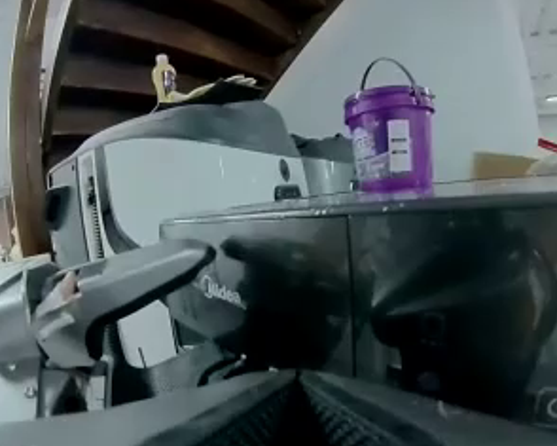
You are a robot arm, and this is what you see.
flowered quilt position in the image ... not found
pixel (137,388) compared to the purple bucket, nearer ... pixel (137,388)
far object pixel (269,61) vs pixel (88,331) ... pixel (269,61)
